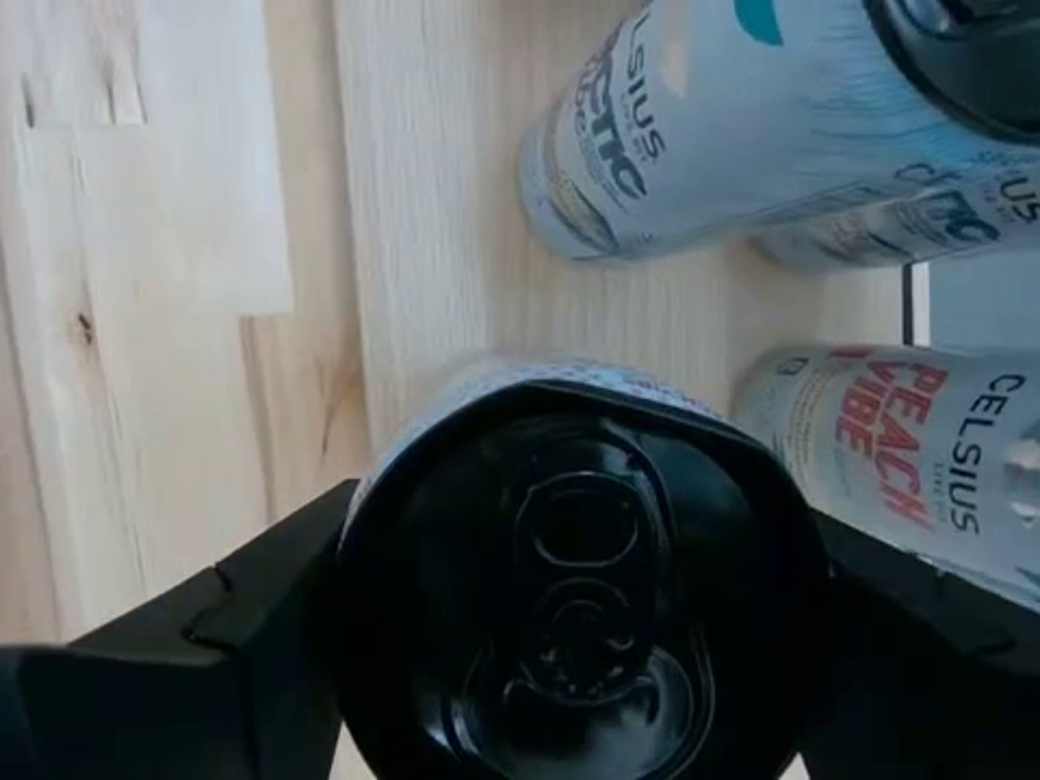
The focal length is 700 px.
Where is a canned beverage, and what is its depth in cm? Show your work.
Position in the image: (579, 573)
Endpoints: (339, 578), (826, 578)
Apparent span = 826 − 339 = 487 px
True span ≈ 5.5 cm
Distance = focal length × true span / apparent span = 700 × 5.5 / 487 = 7.9 cm
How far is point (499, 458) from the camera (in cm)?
8.0
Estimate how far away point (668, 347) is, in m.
0.235
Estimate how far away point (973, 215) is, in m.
0.157
